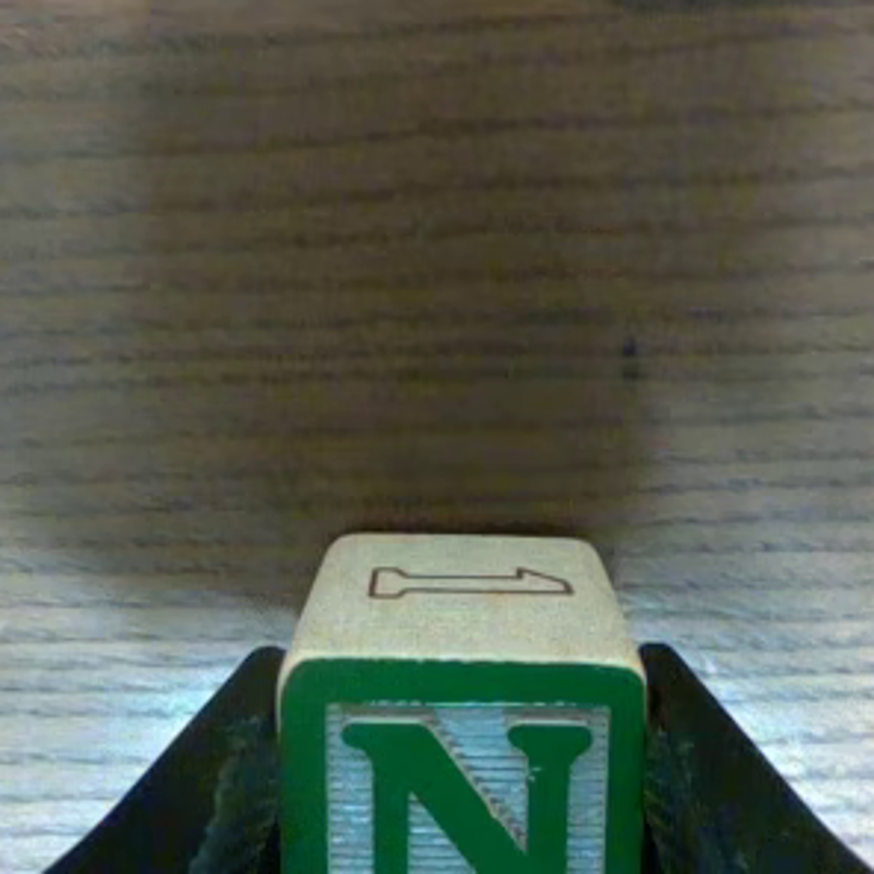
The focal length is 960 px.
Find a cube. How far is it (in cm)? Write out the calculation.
Pixel: (465, 671)
Endpoints: (279, 716), (642, 716)
Apparent size = 642 - 279 = 363 px
Actual size ≈ 2.9 cm
Depth = focal length × actual size / apparent size = 960 × 2.9 / 363 = 7.7 cm
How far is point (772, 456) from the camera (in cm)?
10.7
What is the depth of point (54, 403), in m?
0.103
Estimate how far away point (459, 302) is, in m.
0.102
